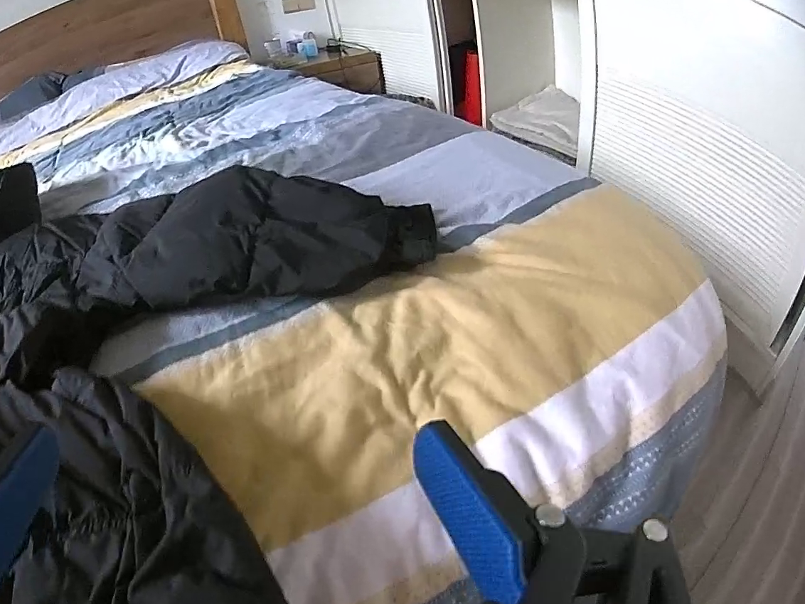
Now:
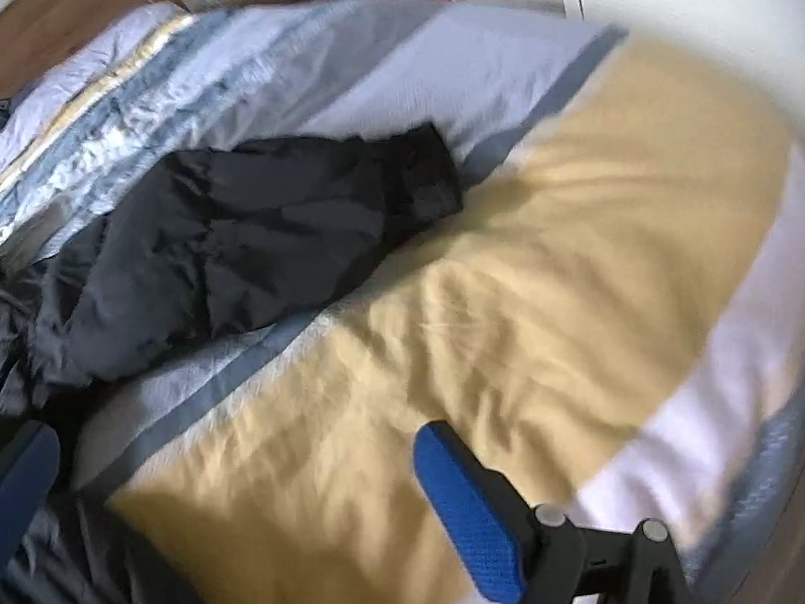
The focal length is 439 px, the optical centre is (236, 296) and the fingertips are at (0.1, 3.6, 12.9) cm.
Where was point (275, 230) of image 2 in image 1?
[309, 235]
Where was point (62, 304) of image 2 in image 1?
[122, 244]
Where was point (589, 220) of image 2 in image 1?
[518, 288]
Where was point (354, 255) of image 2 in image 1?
[357, 264]
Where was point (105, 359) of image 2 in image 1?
[157, 286]
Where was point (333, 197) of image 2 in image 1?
[353, 226]
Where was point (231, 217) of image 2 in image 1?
[280, 220]
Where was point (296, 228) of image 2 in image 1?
[324, 238]
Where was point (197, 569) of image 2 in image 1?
[196, 443]
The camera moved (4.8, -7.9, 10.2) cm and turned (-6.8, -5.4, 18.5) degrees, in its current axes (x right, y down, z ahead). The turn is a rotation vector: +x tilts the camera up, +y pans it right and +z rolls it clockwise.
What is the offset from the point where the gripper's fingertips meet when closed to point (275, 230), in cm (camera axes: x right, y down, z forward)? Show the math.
Match in image 1: (309, 235)
Lens distortion: small
Without the rotation = (309, 235) rotated by (6.8, 5.4, -18.5) degrees = (321, 152)
Shift in y = 152 - 230 = -78 px
Pixels from centre = 152 - 296 = -144 px
Depth = (focal length · move down - pixels from centre · move ahead) / shift = (439 · (-7.9) - (-144) · 10.2) / (-78) = (-3468.1 - (-1468.8)) / (-78) = -1999.3 / (-78) = 25.6 cm
Right of the camera = (x - centre x) · depth / focal length = (275 - 236) · 25.6 / 439 = 2.3 cm
Down from the camera = (y - centre y) · depth / focal length = (230 - 296) · 25.6 / 439 = -3.8 cm
Offset = (right, down, depth) - fingertips = (2.3, -3.8, 25.6) - (0.1, 3.6, 12.9) = (2.2, -7.4, 12.7) cm
If I closed now, would that point be between the fingertips? no
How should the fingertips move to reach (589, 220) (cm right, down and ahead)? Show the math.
Match in image 1: (518, 288)
Lens distortion: too large to triangulate
Depth by eye ≈ 18.3 cm
Right of the camera ≈ 19.8 cm
Down from the camera ≈ -4.2 cm
Offset = (right, down, depth) - fingertips = (19.8, -4.2, 18.3) - (0.1, 3.6, 12.9) = (19.7, -7.8, 5.4) cm
If I closed now, would that point be between the fingertips? no
